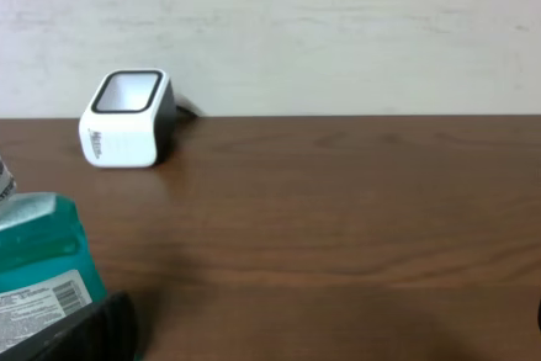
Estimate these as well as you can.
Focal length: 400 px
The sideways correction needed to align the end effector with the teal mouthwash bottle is 14.7 centimeters to the left.
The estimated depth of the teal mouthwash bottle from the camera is 18.7 centimeters.
